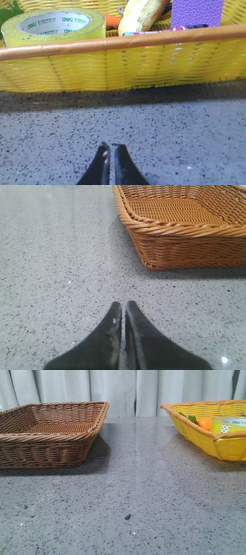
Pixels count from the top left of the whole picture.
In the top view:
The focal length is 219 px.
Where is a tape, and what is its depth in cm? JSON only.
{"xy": [55, 25], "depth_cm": 28.4}
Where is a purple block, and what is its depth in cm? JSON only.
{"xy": [197, 11], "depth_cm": 27.6}
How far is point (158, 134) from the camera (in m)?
0.184
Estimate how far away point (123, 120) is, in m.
0.198
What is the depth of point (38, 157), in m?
0.169
